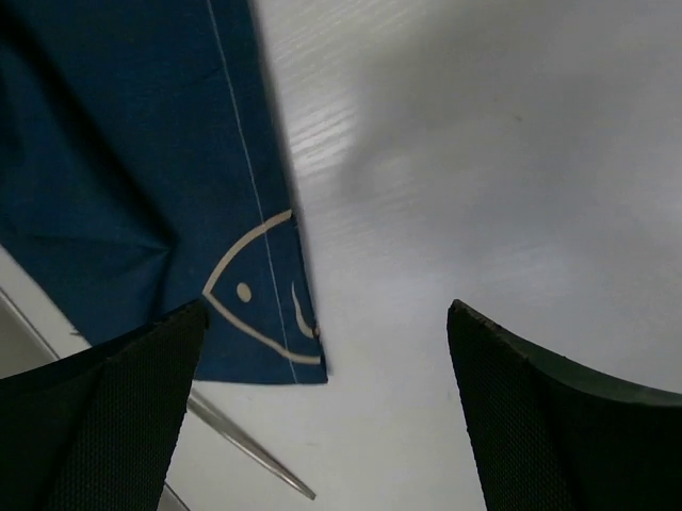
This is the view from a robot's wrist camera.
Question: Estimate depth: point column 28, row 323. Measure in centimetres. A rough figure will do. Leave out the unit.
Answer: 34

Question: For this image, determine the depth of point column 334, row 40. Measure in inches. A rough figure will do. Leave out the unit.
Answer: 7

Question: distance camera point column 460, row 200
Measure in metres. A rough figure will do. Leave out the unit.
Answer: 0.19

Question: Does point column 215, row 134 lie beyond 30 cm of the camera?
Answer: No.

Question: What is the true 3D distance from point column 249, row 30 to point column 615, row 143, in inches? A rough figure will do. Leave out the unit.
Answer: 6

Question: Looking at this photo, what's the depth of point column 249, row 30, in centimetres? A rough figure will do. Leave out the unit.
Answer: 18

